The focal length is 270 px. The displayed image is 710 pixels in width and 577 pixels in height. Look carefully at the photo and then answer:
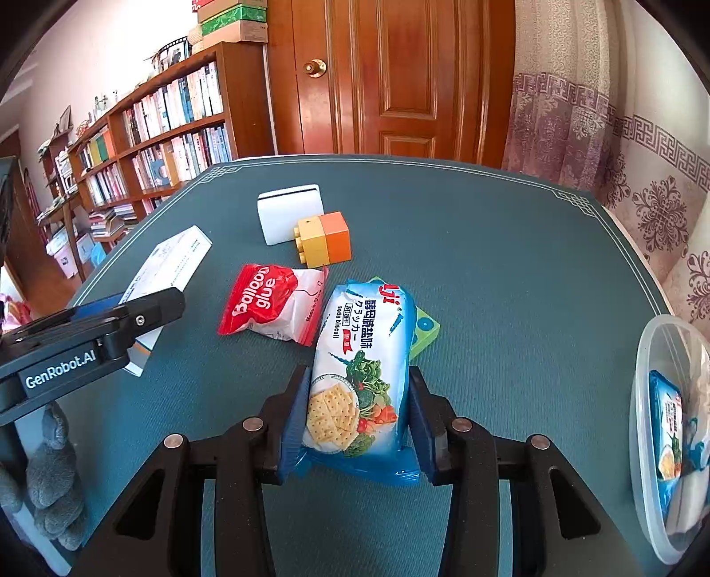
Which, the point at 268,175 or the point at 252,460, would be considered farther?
the point at 268,175

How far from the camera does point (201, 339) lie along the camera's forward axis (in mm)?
183

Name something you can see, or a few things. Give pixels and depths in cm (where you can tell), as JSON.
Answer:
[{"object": "white sponge block", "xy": [289, 213], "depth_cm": 23.5}, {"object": "medicine box", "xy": [171, 266], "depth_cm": 13.8}, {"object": "mat", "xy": [510, 266], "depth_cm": 21.9}, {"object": "clear plastic container", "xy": [642, 414]}, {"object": "green dotted block", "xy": [424, 329], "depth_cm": 16.3}, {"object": "blue soda biscuit packet", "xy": [360, 377], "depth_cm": 10.2}]

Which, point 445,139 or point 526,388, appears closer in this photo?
point 526,388

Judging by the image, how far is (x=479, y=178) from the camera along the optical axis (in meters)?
0.352

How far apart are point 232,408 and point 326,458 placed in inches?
3.16

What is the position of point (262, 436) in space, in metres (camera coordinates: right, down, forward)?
(-0.028, 0.040, 0.070)

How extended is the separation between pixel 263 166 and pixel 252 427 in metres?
0.475

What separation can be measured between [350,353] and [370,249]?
0.152 meters

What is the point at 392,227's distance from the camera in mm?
267

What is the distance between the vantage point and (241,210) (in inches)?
12.50

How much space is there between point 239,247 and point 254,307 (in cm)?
12.1

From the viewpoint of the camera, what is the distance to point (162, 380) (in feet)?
0.517

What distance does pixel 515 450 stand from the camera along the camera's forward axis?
63 mm

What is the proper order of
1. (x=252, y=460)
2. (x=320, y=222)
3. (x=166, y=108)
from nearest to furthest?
1. (x=252, y=460)
2. (x=320, y=222)
3. (x=166, y=108)

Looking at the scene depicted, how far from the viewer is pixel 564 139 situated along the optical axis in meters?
0.329

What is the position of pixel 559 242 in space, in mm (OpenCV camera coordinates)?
(232, -67, 244)

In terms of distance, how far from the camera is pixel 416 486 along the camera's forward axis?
4.43 inches
